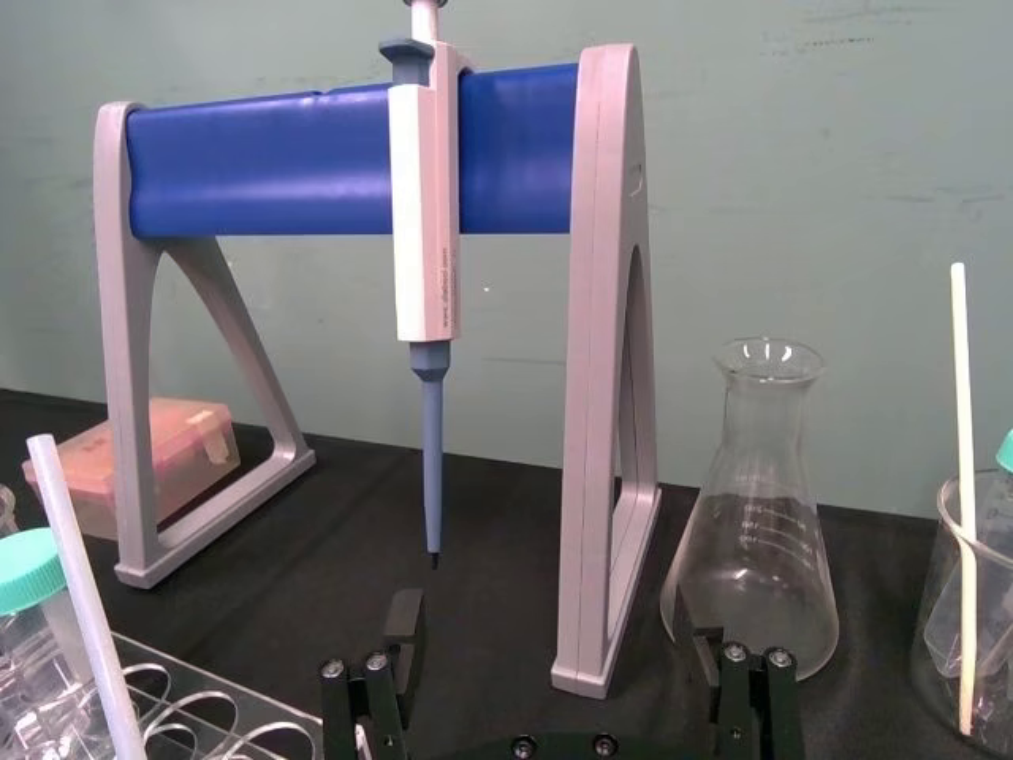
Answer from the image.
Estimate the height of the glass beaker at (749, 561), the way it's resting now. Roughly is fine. approx. 6 inches
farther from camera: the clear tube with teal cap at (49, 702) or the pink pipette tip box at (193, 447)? the pink pipette tip box
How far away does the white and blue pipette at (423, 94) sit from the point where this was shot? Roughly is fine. approx. 10 inches
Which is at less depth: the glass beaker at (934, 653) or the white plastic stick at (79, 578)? the white plastic stick
